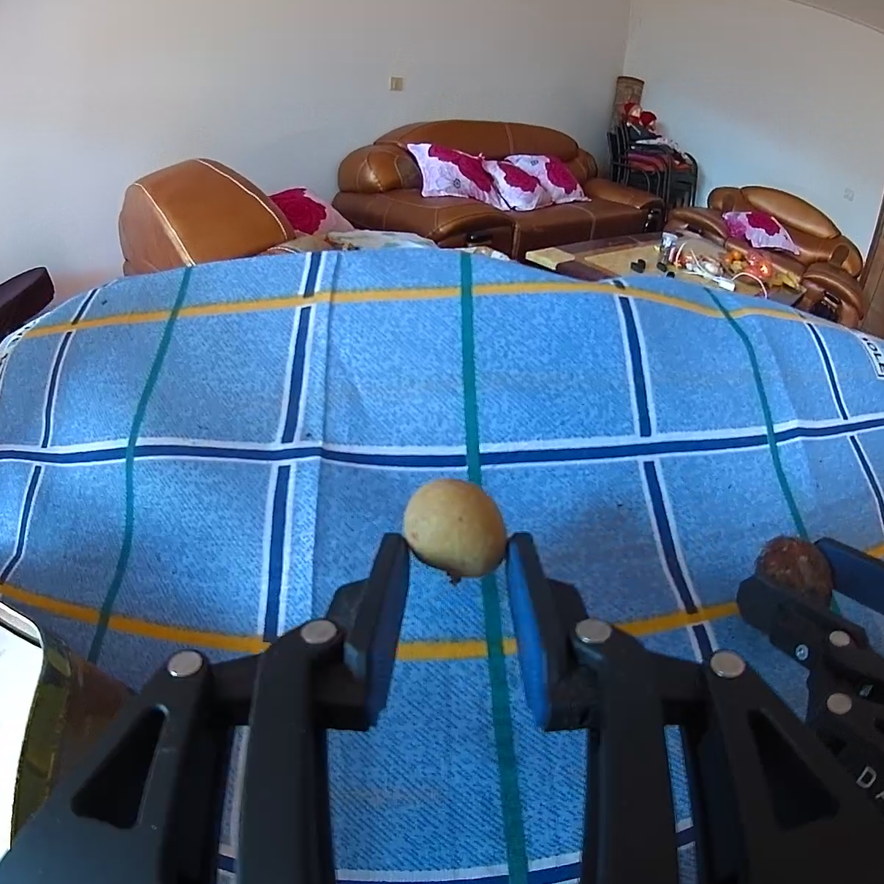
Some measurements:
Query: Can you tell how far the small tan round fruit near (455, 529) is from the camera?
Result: That's 0.11 m.
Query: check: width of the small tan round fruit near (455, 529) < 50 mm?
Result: Yes
